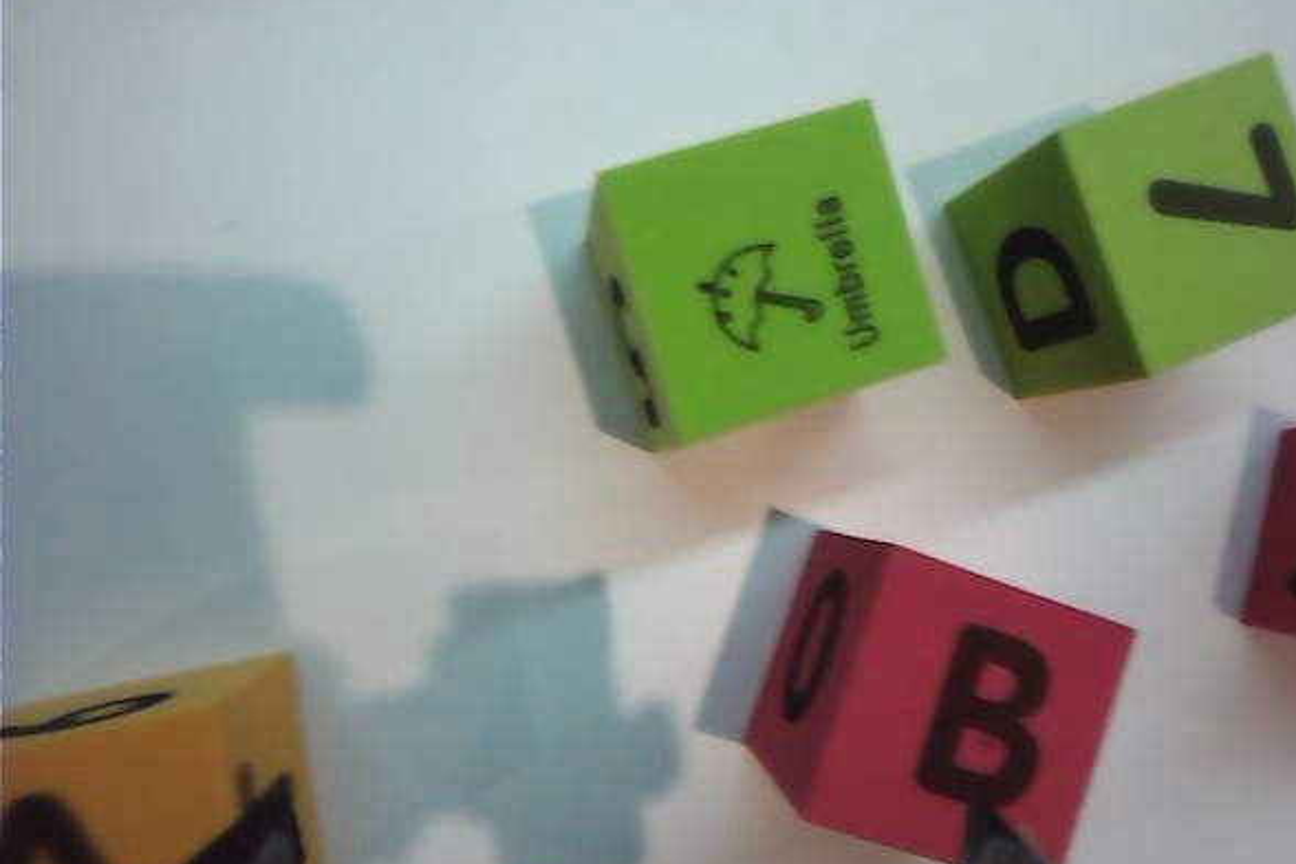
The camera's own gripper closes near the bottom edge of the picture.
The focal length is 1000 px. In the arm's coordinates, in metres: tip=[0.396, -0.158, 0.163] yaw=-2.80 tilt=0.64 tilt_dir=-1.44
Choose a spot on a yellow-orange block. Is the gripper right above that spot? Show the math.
Yellow-orange block: at (128, 774)
Spot straight below the gripper: (588, 676)
Gap right in the picture ≈ -0.071 m
Gap up in the picture ≈ -0.009 m
Picture right, in the arm's axes = (cos(yaw), sin(yaw)) = (cos(-2.80), sin(-2.80)) = (-0.942, -0.335)
Picture up, in the arm's axes = (-sin(yaw), cos(yaw)) = (0.335, -0.942)
Move = gap right × picture right + gap up × picture up = -0.071 × (-0.942, -0.335) + (-0.009) × (0.335, -0.942) = (0.064, 0.032) m
Goal = tip + move = (0.396, -0.158) + (0.064, 0.032) = (0.460, -0.126) m
Distance to move = √(0.064² + 0.032²) = 0.072 m
Lined up (within 0.02 m)? 0.072 ≥ 0.02, so no
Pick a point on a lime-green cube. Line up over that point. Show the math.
Lime-green cube: at (752, 254)
Spot straight below the gripper: (588, 676)
Gap right in the picture ≈ 0.024 m
Gap up in the picture ≈ 0.079 m
Picture right, in the arm's axes = (cos(yaw), sin(yaw)) = (cos(-2.80), sin(-2.80)) = (-0.942, -0.335)
Picture up, in the arm's axes = (-sin(yaw), cos(yaw)) = (0.335, -0.942)
Move = gap right × picture right + gap up × picture up = 0.024 × (-0.942, -0.335) + 0.079 × (0.335, -0.942) = (0.004, -0.082) m
Goal = tip + move = (0.396, -0.158) + (0.004, -0.082) = (0.400, -0.240) m
Distance to move = √(0.004² + (-0.082)²) = 0.082 m
Lined up already (within 0.02 m)? 0.082 ≥ 0.02, so no
